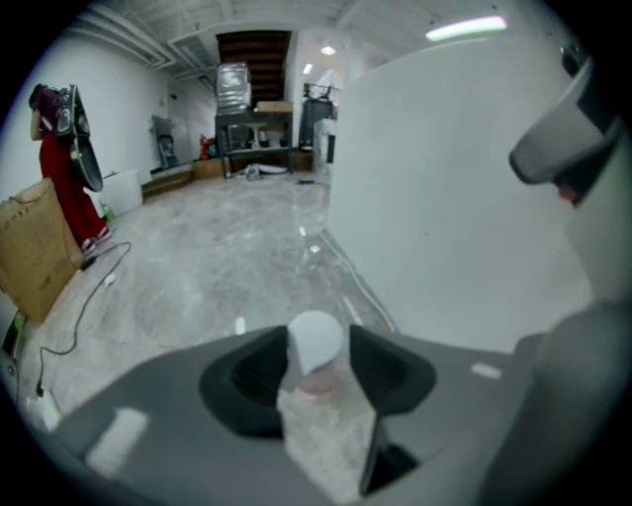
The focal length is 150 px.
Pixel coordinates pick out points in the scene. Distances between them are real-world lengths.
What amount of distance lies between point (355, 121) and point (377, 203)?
25.3 cm

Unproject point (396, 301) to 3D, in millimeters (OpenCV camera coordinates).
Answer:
(186, 111, 320)

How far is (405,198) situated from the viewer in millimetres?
257

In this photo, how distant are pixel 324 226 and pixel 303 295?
1.320ft

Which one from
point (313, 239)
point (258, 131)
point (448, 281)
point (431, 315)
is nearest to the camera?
point (448, 281)

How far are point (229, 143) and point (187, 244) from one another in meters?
2.210

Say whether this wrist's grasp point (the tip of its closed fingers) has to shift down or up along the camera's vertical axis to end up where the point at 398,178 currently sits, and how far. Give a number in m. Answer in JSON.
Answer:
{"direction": "up", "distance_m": 0.209}

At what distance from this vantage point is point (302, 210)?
2.791 feet

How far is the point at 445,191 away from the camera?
6.96 inches

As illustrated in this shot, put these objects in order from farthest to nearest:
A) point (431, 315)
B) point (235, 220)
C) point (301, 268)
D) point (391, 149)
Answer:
point (235, 220)
point (301, 268)
point (391, 149)
point (431, 315)

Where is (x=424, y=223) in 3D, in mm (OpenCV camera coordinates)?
(188, -56, 228)

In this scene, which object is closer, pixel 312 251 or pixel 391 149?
pixel 391 149

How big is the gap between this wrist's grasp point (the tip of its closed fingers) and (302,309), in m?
0.256

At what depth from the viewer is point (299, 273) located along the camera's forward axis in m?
0.447

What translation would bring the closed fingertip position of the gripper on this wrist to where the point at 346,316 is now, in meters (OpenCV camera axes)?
(0.060, 0.095, 0.230)

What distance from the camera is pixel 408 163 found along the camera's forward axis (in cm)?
22.8

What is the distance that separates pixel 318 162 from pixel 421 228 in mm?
2260

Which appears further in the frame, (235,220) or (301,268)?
(235,220)

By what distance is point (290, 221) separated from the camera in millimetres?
721

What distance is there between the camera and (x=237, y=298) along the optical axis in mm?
355

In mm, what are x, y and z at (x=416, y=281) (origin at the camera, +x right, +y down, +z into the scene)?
(194, 51, 261)

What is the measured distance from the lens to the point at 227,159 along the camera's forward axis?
6.045 feet

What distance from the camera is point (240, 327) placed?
0.296m

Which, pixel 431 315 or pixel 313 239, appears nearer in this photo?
pixel 431 315

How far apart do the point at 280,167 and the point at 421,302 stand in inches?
89.63

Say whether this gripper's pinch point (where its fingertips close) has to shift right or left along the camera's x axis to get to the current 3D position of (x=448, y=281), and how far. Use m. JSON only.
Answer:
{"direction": "right", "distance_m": 0.205}

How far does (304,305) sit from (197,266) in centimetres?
40.2
